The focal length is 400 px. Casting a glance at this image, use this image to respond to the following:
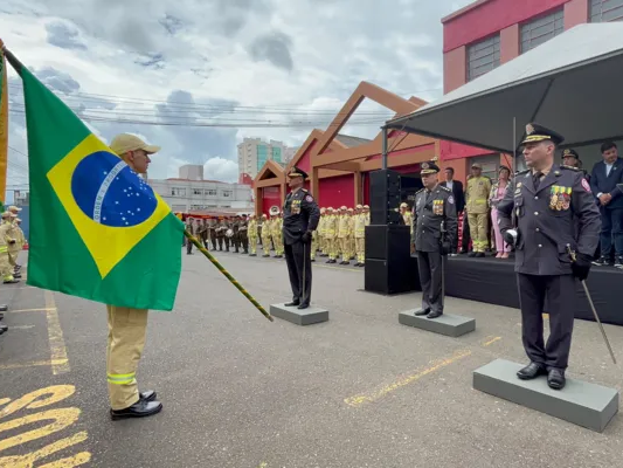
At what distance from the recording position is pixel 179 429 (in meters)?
2.74

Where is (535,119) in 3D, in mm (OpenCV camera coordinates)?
(5090, -2582, 8564)

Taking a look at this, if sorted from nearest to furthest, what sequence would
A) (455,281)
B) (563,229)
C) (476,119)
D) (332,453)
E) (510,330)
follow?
1. (332,453)
2. (563,229)
3. (510,330)
4. (455,281)
5. (476,119)

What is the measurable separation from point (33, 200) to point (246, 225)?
17.4 meters

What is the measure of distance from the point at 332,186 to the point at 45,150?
63.2 ft

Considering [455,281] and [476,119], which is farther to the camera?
[476,119]

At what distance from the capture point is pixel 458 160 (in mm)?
13525

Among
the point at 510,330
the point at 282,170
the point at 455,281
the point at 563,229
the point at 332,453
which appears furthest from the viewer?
the point at 282,170

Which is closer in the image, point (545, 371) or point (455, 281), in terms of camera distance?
point (545, 371)

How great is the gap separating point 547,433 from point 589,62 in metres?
4.56

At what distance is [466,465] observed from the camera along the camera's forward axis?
2137mm

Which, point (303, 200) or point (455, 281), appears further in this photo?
point (455, 281)

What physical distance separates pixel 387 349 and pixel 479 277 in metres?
2.89

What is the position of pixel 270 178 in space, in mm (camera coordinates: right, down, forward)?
(-2527, -3593, 26454)

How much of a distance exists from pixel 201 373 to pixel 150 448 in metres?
1.16

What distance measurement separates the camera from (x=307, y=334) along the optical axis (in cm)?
479

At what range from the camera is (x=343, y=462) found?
2.25m

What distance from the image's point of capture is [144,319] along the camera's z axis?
2.94 m

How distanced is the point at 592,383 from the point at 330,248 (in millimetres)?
11472

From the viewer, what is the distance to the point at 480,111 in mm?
7915

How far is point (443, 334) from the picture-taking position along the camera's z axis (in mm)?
4501

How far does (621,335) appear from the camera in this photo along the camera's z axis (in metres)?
4.20

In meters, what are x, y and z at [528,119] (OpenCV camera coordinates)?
(4.85, -2.54, 8.44)
